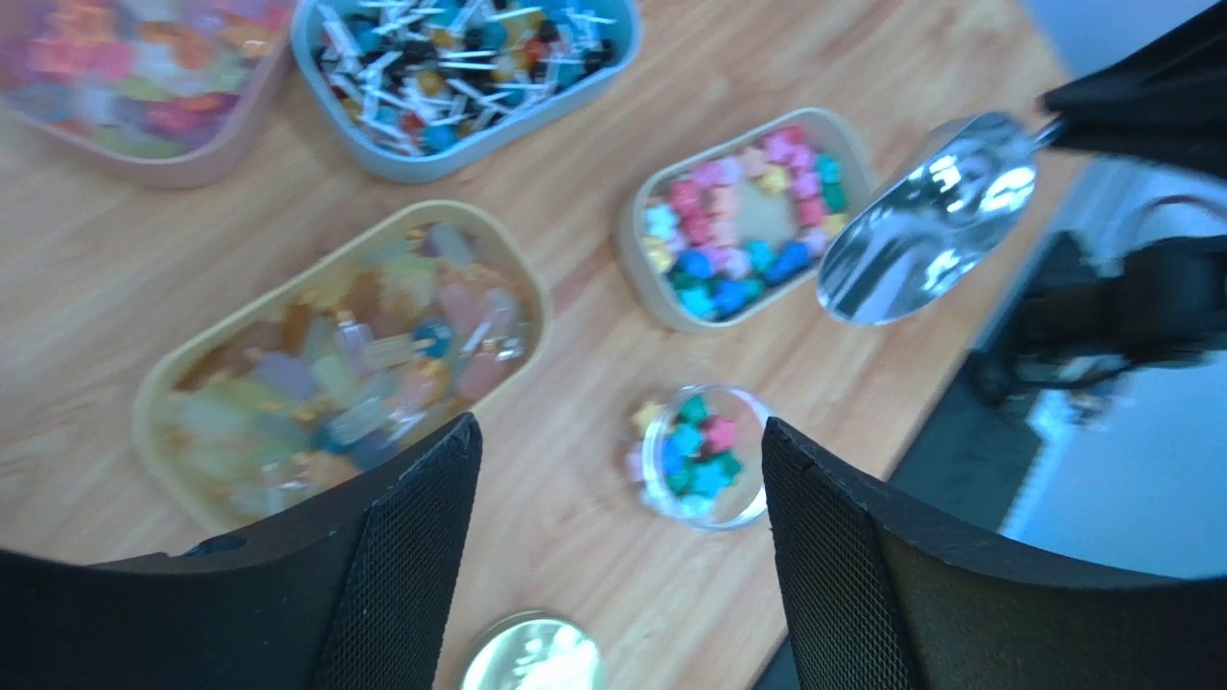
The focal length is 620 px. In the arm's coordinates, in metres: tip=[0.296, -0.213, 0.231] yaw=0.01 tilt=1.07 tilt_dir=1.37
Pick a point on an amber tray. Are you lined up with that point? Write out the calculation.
Amber tray: at (145, 418)
Going straight down, the gripper lands at: (478, 437)
Error right in the image ≈ -0.152 m
Error up in the image ≈ 0.005 m
Image right, in the arm's axes = (cos(yaw), sin(yaw)) = (cos(0.01), sin(0.01)) = (1.000, 0.010)
Image up, in the arm's axes = (-sin(yaw), cos(yaw)) = (-0.010, 1.000)
Move = error right * image right + error up * image up = -0.152 * (1.000, 0.010) + 0.005 * (-0.010, 1.000) = (-0.152, 0.003) m
Goal = tip + move = (0.296, -0.213) + (-0.152, 0.003) = (0.144, -0.210) m
Distance to move = sqrt((-0.152)^2 + 0.003^2) = 0.152 m
Lined up (within 0.02 m)? 0.152 >= 0.02, so no
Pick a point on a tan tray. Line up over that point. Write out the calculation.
Tan tray: at (345, 364)
Going straight down, the gripper lands at: (478, 437)
Error right in the image ≈ -0.072 m
Error up in the image ≈ 0.035 m
Image right, in the arm's axes = (cos(yaw), sin(yaw)) = (cos(0.01), sin(0.01)) = (1.000, 0.010)
Image up, in the arm's axes = (-sin(yaw), cos(yaw)) = (-0.010, 1.000)
Move = error right * image right + error up * image up = -0.072 * (1.000, 0.010) + 0.035 * (-0.010, 1.000) = (-0.072, 0.034) m
Goal = tip + move = (0.296, -0.213) + (-0.072, 0.034) = (0.224, -0.179) m
Distance to move = sqrt((-0.072)^2 + 0.034^2) = 0.080 m
Lined up before moving (within 0.02 m)? 0.080 >= 0.02, so no
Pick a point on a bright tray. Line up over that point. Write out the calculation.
Bright tray: at (632, 245)
Going straight down, the gripper lands at: (478, 437)
Error right in the image ≈ 0.080 m
Error up in the image ≈ 0.115 m
Image right, in the arm's axes = (cos(yaw), sin(yaw)) = (cos(0.01), sin(0.01)) = (1.000, 0.010)
Image up, in the arm's axes = (-sin(yaw), cos(yaw)) = (-0.010, 1.000)
Move = error right * image right + error up * image up = 0.080 * (1.000, 0.010) + 0.115 * (-0.010, 1.000) = (0.079, 0.116) m
Goal = tip + move = (0.296, -0.213) + (0.079, 0.116) = (0.375, -0.097) m
Distance to move = sqrt(0.079^2 + 0.116^2) = 0.140 m
Lined up before moving (within 0.02 m)? 0.140 >= 0.02, so no
